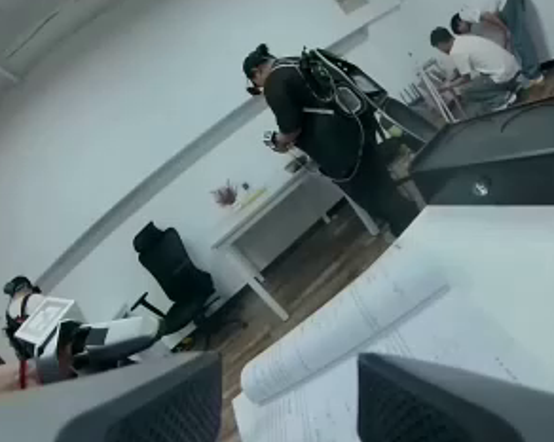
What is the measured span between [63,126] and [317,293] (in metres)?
2.570

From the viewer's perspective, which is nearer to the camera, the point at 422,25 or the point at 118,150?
the point at 118,150

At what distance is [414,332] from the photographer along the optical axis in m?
0.256

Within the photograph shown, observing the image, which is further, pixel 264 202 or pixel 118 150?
pixel 118 150

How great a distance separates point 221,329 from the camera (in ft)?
8.059

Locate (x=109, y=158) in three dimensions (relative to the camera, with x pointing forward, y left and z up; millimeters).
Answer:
(2288, 1479, 546)

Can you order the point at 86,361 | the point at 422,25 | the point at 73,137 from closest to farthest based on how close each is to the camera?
the point at 86,361 → the point at 73,137 → the point at 422,25

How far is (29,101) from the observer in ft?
6.636

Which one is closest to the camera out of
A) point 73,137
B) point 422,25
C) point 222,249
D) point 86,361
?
point 86,361

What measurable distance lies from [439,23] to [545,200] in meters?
3.622

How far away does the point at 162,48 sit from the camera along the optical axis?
229.7cm

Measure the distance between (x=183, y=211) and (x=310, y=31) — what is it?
7.320 feet

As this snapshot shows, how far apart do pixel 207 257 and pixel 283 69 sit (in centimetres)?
185.8

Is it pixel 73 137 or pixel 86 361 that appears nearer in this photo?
pixel 86 361

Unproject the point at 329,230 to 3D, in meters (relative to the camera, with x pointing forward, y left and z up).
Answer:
(2.695, -0.498, -0.091)

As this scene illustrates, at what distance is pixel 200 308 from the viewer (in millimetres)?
2213

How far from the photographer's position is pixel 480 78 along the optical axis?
2.085 metres

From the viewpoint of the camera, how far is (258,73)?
1.476 meters

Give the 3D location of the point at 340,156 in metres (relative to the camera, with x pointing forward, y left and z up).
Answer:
(1.375, -0.315, 0.319)

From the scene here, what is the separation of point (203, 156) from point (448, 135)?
2.381 m

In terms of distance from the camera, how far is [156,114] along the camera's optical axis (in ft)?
7.733

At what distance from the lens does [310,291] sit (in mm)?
2044

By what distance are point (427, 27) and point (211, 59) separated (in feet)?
8.455
